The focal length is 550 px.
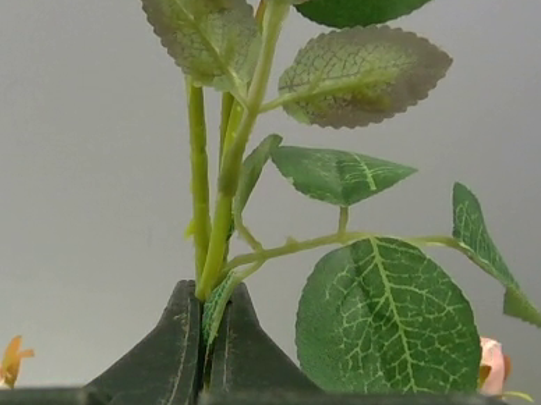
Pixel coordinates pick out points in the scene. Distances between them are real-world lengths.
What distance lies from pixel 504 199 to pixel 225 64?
56.1cm

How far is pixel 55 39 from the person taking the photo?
21.98 inches

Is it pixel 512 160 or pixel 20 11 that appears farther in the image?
pixel 512 160

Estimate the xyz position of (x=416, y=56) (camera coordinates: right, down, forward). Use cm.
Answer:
(2.7, -2.7, 10.5)

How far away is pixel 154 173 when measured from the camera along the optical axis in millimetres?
608

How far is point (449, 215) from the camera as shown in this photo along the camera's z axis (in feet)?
2.00

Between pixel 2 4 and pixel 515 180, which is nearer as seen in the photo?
pixel 2 4

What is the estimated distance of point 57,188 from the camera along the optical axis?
0.62m

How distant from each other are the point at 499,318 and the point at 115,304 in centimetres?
46.3

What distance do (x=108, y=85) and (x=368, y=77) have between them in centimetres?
51.6

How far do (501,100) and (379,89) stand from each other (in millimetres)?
513

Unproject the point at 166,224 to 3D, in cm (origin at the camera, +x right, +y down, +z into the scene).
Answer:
(-12.1, 2.6, 62.9)

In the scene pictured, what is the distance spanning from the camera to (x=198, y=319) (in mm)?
112

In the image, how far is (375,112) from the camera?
107mm

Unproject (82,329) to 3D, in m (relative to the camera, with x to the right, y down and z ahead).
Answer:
(-0.242, 0.164, 0.685)

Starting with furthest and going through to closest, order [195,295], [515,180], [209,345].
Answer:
[515,180] > [195,295] > [209,345]

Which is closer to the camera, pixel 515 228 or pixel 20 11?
pixel 20 11

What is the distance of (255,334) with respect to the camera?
103 millimetres

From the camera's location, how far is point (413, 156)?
59.0 cm

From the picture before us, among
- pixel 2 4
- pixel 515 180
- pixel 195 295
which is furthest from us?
pixel 515 180

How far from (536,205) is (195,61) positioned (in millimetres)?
582

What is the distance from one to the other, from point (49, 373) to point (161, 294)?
209 millimetres

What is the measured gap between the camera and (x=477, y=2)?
1.755ft
